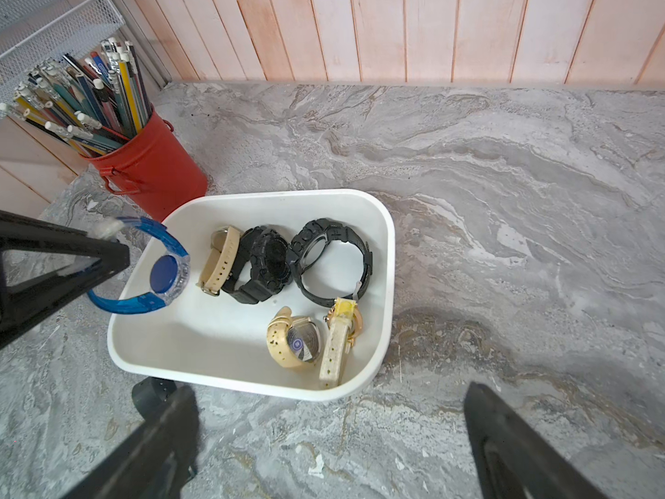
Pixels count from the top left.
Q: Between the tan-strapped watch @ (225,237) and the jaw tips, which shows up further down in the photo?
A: The jaw tips are further down in the photo.
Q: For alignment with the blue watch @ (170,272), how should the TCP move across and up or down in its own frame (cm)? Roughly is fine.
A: In the end effector's frame, pointing the fingers straight at the blue watch @ (170,272) calls for a shift of 14 centimeters left and 6 centimeters down.
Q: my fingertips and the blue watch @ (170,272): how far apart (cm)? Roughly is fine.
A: The blue watch @ (170,272) is 21 centimeters away.
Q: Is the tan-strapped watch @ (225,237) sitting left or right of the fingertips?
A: Going by the photo, left.
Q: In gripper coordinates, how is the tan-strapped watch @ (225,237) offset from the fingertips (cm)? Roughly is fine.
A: Move 13 centimeters left, 8 centimeters down and 24 centimeters forward.
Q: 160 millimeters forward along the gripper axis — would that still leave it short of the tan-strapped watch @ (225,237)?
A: Yes.
